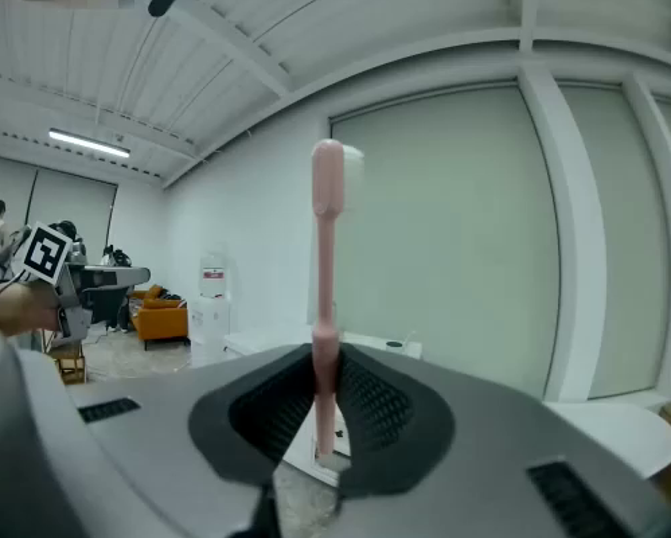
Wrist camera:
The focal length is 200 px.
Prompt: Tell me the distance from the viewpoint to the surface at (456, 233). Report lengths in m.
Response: Close to 1.10 metres.

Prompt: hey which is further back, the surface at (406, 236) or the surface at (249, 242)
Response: The surface at (249, 242) is further away.

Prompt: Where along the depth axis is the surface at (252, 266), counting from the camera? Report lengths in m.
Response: The camera is 1.72 metres from the surface at (252, 266).

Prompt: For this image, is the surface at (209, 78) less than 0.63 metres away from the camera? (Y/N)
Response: N

